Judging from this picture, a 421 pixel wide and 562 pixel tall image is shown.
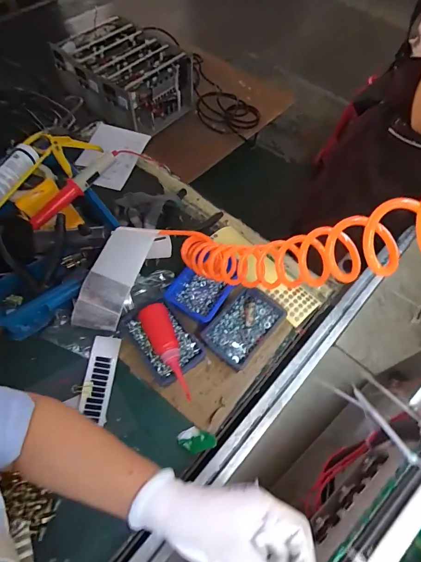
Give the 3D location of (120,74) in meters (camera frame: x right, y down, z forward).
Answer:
(-0.474, -1.091, 1.794)

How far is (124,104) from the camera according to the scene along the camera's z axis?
1.79m

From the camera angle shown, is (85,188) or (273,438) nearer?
(273,438)

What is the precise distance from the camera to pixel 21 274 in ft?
2.12

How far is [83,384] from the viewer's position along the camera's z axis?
0.57 metres

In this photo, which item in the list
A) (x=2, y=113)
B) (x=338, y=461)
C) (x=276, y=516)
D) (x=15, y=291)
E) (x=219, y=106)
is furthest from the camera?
(x=219, y=106)

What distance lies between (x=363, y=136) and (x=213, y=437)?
25.21 inches

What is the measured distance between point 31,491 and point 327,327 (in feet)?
1.90

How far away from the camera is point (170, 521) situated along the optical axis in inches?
11.21

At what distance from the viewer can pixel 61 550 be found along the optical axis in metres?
0.48

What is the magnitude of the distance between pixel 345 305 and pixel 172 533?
56.3cm

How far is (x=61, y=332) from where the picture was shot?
2.009ft

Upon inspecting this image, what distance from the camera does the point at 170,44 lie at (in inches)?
74.93

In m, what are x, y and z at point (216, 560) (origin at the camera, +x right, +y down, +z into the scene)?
(0.005, 0.216, 0.262)

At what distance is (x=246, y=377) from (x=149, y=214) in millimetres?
405

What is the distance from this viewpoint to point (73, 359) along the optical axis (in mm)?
605

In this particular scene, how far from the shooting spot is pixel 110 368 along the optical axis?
1.958ft

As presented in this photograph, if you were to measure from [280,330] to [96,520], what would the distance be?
422 millimetres

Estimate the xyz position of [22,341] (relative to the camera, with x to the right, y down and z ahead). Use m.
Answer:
(-0.344, 0.111, 0.620)

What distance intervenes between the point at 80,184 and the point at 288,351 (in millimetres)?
533

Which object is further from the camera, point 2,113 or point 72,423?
point 2,113

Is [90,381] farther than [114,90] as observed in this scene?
No

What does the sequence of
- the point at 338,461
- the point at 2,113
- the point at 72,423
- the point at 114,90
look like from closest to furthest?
the point at 72,423
the point at 338,461
the point at 2,113
the point at 114,90
